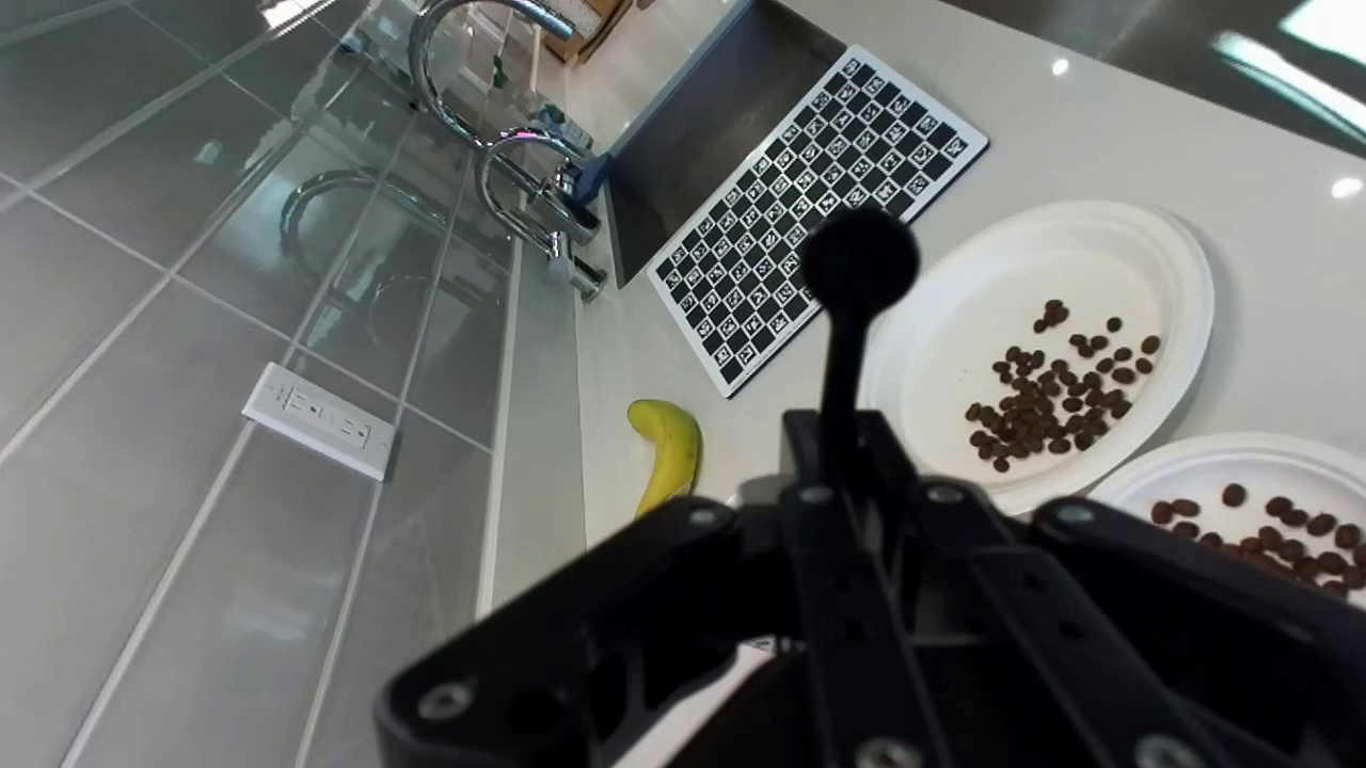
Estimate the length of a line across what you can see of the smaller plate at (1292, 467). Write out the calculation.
Real size ~ 4.6 cm
Opposite edges: (1223, 537), (1240, 433)
Size in the image = sqrt((1240 - 1223)**2 + (537 - 433)**2) = 105 px
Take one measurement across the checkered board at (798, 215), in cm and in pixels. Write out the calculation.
Real size ~ 29.3 cm
Opposite edges: (683, 331), (922, 92)
Size in the image = sqrt((922 - 683)**2 + (331 - 92)**2) = 338 px
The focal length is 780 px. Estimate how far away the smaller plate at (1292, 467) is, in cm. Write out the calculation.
Depth = focal length * real size / size in the image = 780 * 4.6 / 105 = 34.2 cm
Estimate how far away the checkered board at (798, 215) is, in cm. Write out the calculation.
Depth = focal length * real size / size in the image = 780 * 29.3 / 338 = 67.6 cm
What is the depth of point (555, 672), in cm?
8.9
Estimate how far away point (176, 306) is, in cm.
59.5
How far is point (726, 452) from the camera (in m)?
0.651
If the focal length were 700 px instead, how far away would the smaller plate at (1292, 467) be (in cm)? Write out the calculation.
Depth = focal length * real size / size in the image = 700 * 4.6 / 105 = 30.7 cm
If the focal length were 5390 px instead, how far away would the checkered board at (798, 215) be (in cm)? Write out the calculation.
Depth = focal length * real size / size in the image = 5390 * 29.3 / 338 = 467.2 cm
